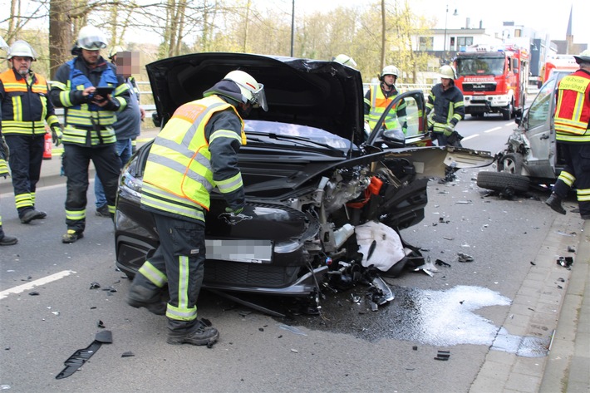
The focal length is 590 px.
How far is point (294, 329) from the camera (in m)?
4.066
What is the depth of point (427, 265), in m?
5.535
